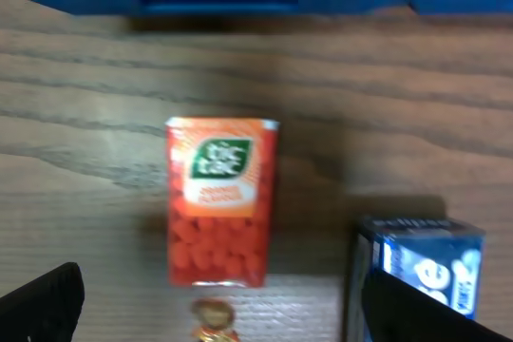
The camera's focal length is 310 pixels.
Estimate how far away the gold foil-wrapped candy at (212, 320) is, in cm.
14.1
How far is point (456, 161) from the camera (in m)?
0.123
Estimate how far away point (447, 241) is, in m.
0.104
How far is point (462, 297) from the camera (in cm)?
10.5
